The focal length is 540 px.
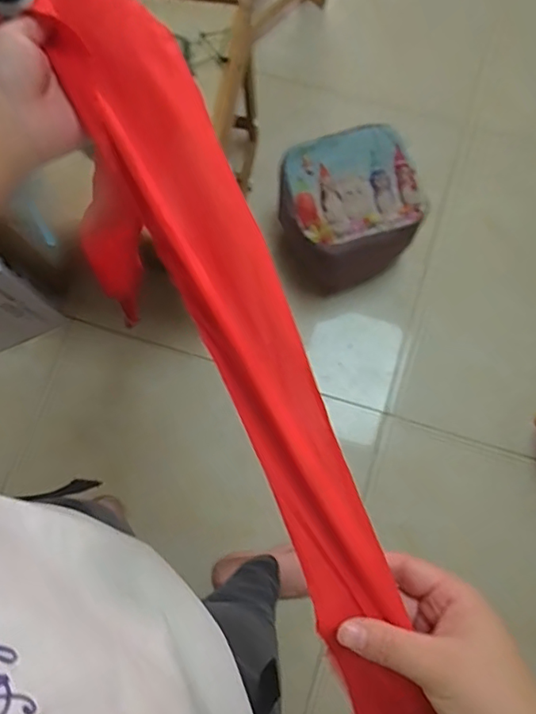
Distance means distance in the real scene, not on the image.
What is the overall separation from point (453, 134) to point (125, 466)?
1212 mm

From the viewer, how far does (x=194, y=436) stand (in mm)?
1207

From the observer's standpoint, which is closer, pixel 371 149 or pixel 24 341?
pixel 371 149

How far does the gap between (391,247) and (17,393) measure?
2.988 ft

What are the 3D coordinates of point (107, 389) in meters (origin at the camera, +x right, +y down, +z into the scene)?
(-0.369, 0.074, 1.247)

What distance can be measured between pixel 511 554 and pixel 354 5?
1497 millimetres

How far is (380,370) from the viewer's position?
4.361 feet

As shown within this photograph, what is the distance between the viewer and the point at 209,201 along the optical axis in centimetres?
35.9

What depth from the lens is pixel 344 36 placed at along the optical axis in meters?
1.479

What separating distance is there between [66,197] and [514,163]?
1176mm

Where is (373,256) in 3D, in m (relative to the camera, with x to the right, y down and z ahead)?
(0.244, -0.233, 1.268)

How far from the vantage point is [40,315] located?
4.118 feet

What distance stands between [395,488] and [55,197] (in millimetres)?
978

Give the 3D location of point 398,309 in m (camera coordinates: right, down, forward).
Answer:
(0.323, -0.117, 1.349)

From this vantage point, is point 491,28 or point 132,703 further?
point 491,28

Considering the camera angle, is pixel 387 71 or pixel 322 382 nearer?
pixel 322 382

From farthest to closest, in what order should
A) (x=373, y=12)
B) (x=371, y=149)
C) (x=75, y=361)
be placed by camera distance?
1. (x=373, y=12)
2. (x=75, y=361)
3. (x=371, y=149)

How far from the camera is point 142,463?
119.8 cm

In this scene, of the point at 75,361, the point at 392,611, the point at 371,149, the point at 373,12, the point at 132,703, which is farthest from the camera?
the point at 373,12

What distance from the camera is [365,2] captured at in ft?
4.878

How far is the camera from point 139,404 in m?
1.227

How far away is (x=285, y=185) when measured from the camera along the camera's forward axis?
113.2 cm

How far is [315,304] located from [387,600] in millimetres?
1084
